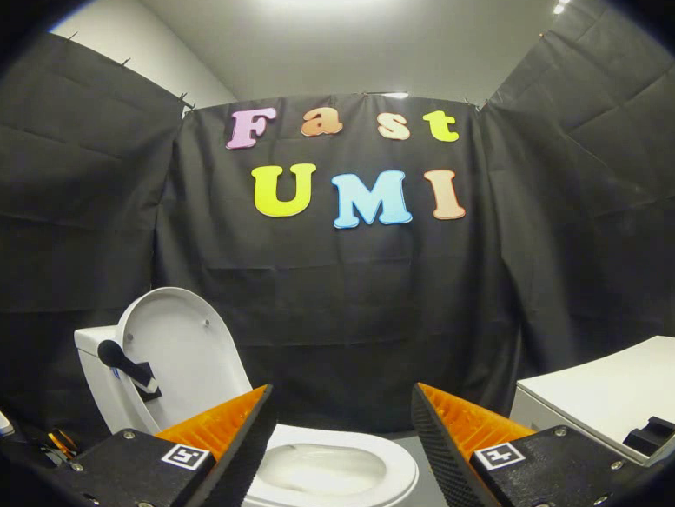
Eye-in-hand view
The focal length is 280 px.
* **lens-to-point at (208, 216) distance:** 1.35 meters
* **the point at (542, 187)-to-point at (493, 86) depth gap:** 1.21 meters
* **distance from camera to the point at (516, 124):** 1.04 meters
